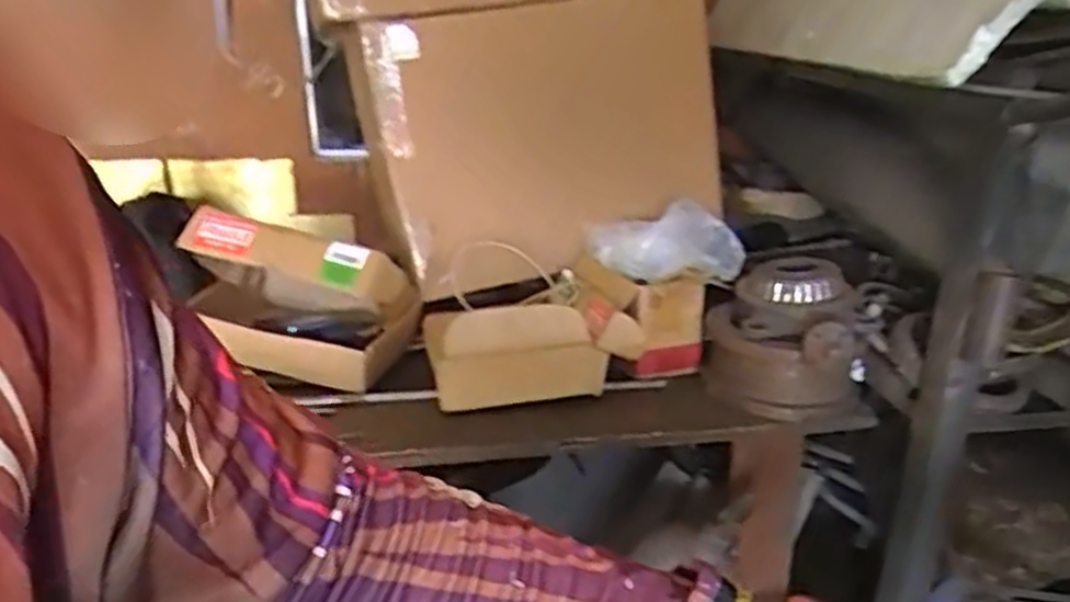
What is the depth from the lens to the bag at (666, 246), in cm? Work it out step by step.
Opposite edges: (586, 244), (740, 240)
Real span across the line of sight ≈ 23.5 cm
Span in the image = √((740 - 586)² + (244 - 240)²) = 154 px
Focal length ≈ 840 px
Depth = focal length · real span / span in the image = 840 · 23.5 / 154 = 128.2 cm
